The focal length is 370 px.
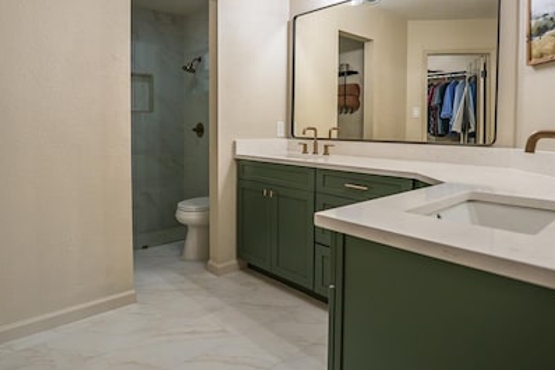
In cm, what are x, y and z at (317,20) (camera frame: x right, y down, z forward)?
(31, -133, 283)

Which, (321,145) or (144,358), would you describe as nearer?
(144,358)

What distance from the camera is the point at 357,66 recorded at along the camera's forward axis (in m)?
2.65

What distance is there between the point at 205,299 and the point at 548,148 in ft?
6.86

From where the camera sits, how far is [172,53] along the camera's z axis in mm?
3795

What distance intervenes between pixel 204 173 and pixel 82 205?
1756mm

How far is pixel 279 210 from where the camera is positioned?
2.60 meters

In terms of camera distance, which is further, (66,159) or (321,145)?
(321,145)

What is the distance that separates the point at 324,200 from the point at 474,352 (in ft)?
5.01

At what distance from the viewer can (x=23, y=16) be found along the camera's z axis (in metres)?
1.78

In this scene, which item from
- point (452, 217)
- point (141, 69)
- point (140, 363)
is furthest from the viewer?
point (141, 69)

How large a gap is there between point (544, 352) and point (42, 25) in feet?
7.82

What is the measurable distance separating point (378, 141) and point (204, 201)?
5.21 ft

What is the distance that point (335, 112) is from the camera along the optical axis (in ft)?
9.29

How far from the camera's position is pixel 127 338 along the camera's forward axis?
6.70 feet

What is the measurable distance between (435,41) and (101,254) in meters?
2.44

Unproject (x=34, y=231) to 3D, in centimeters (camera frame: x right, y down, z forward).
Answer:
(-132, 24, 199)

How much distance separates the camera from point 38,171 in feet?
6.44

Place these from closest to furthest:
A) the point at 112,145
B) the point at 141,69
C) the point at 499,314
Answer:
1. the point at 499,314
2. the point at 112,145
3. the point at 141,69

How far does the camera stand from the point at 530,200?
4.36 feet

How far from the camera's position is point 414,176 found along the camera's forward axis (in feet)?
6.16

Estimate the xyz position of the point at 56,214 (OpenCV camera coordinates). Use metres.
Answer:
(-1.25, 0.15, 2.07)

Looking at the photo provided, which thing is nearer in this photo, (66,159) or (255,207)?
(66,159)
